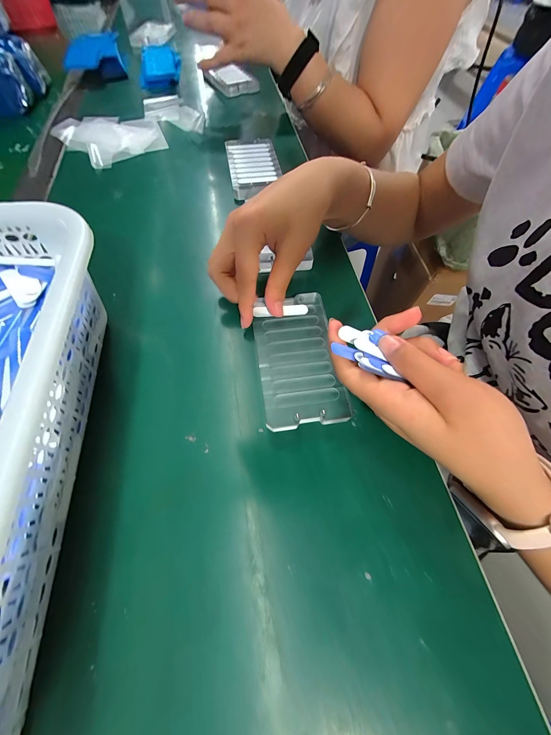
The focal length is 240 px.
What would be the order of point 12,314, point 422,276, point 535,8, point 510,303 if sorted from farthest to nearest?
point 535,8 > point 422,276 > point 510,303 > point 12,314

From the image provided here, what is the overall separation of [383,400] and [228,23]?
0.53 metres

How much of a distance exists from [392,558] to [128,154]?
553 mm

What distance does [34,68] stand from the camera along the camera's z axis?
16.27 inches

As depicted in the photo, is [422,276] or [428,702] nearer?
[428,702]

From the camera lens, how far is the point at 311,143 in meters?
0.50

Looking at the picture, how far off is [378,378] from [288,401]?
0.224ft

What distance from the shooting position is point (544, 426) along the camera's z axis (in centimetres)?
17.7

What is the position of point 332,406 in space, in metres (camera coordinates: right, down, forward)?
(0.044, 0.030, 0.189)

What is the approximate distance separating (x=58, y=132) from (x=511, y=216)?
0.57 m

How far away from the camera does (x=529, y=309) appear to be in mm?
178

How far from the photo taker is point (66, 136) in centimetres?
36.0

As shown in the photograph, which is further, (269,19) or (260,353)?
(269,19)

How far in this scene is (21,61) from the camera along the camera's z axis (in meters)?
0.39

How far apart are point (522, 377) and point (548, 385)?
1.8 centimetres

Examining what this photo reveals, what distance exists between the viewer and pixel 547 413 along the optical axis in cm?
17.2

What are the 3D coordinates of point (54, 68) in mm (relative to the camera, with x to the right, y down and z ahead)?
(-544, -736, 603)

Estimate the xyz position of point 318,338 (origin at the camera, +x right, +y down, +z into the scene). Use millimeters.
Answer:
(38, -26, 216)

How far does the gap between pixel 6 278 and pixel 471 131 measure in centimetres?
41.3

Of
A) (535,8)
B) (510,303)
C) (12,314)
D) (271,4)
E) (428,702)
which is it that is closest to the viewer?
(428,702)

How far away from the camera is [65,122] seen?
37.5 cm

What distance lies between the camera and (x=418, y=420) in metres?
0.14

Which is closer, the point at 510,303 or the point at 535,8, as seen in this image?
the point at 510,303
